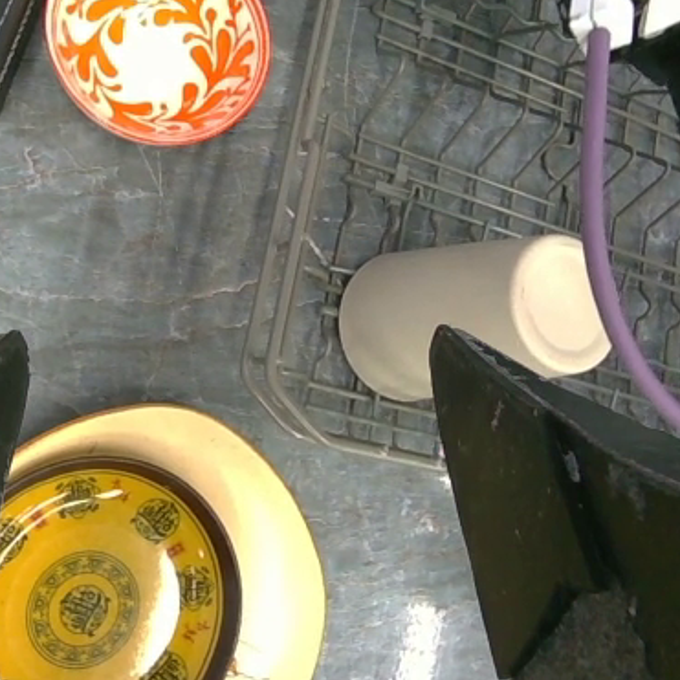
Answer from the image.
**Measuring sideways from the beige cup at (515, 292), which edge of the frame, right or left, could a ruler reach in the shortest distance? Answer in JSON.**
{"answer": "right"}

**After a pan to centre the small red-orange bowl at (158, 26) that goes twice as far as needed, on which side of centre does the small red-orange bowl at (158, 26) end up, right or left? Answer in JSON.**
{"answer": "right"}

**Camera's-eye view: which sideways move, right or left, would risk hitting the beige cup at (515, 292)? Answer in JSON.**
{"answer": "right"}

**Starting at the middle of the photo, does the path to the yellow plate at (109, 583) head away from or towards the right border? Answer in JSON.**
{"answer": "away from"}

**Seen through the front of a slide of this image, which side holds the small red-orange bowl at (158, 26), left or right? Answer in JSON.**
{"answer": "left"}

